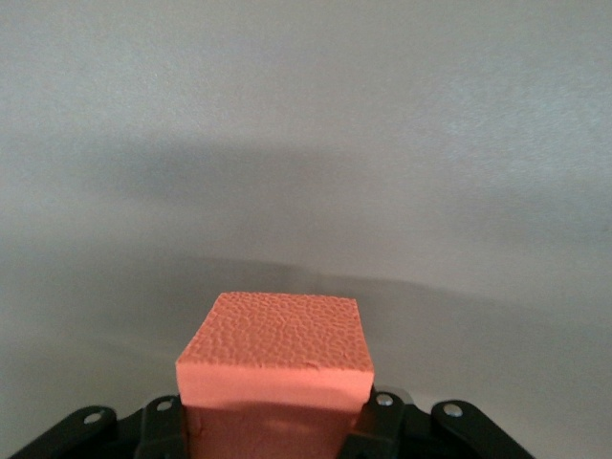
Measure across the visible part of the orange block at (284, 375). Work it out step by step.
Physical size ≈ 5.9 cm
Edges: (177, 375), (373, 375)
Apparent size = 373 − 177 = 196 px
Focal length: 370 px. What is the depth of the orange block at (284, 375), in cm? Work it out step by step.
Distance from the camera = focal length × physical size / apparent size = 370 × 5.9 / 196 = 11.1 cm
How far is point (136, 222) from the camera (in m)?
0.23
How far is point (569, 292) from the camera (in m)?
0.20
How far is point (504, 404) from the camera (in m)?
0.21
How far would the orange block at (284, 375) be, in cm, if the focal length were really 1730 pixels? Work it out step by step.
Distance from the camera = focal length × physical size / apparent size = 1730 × 5.9 / 196 = 52.1 cm
